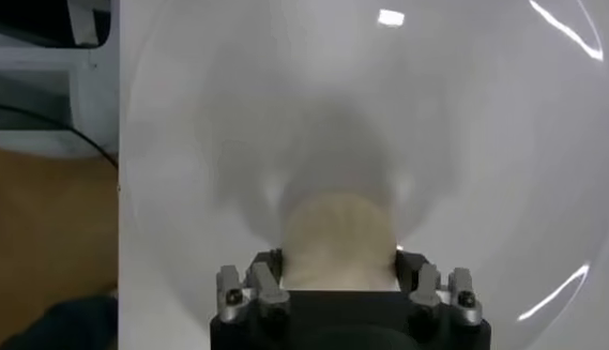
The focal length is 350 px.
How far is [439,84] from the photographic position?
0.770ft

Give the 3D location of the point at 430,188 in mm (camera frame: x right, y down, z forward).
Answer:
(87, 10, 238)

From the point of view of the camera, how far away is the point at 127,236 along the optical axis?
241mm

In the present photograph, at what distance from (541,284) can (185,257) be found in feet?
0.808

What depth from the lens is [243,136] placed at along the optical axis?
0.759 feet

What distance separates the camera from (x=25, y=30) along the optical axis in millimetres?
659

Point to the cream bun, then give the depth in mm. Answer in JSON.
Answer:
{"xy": [339, 233], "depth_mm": 227}

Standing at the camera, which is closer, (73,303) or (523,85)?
(523,85)

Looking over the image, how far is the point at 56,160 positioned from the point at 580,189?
116.6 cm

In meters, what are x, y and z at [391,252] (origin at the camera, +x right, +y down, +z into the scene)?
(0.056, 0.050, 0.225)

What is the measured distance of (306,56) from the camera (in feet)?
0.760

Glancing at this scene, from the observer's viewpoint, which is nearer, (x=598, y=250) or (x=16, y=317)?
(x=598, y=250)

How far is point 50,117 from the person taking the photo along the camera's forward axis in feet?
2.524

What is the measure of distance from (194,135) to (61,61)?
69.2 cm

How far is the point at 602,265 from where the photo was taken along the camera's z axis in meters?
0.242

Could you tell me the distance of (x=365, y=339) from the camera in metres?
0.132

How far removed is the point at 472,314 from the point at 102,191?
3.522ft
